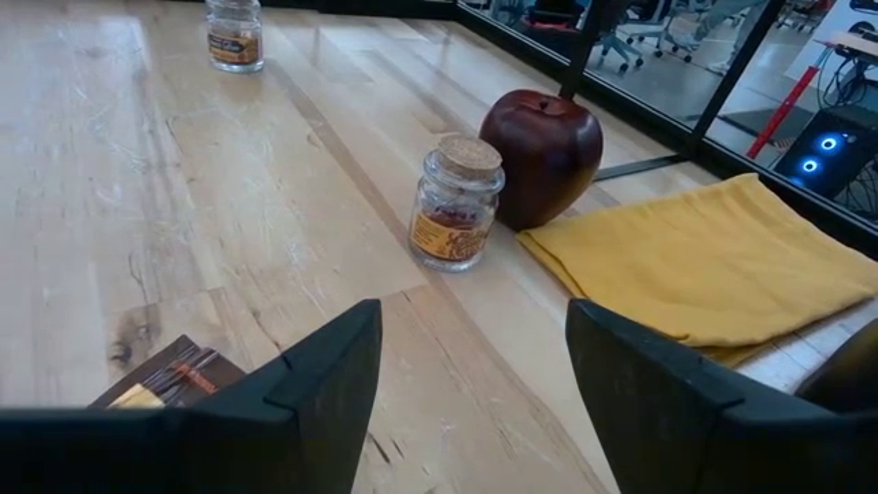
Input: To slip past the yellow cloth located at <700, 261> without contact, should the gripper travel along the left or right part of the frame?
Output: left
Input: Which way should the gripper drift, right or left, to steer clear of the yellow cloth located at <700, 261>?
Output: left
